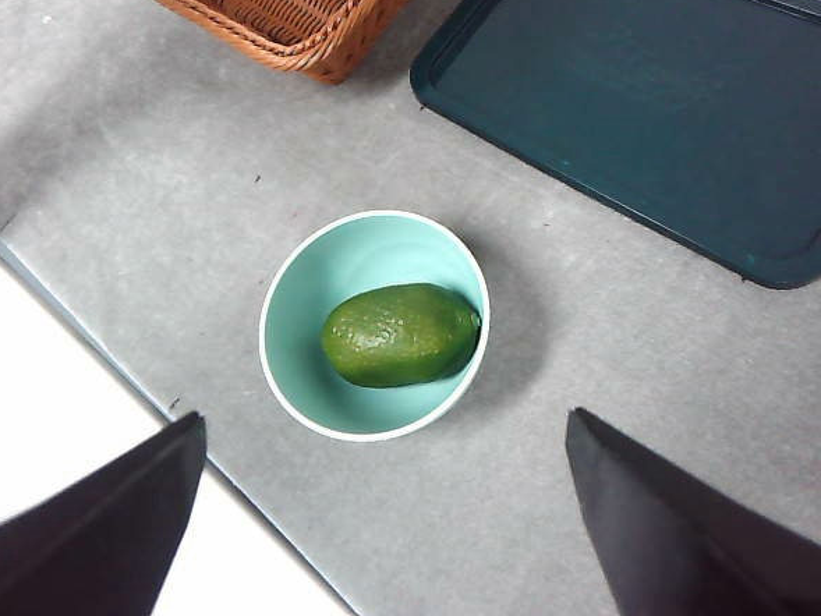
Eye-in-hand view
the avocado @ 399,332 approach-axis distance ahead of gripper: 18 cm.
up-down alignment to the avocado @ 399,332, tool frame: 6 cm down.
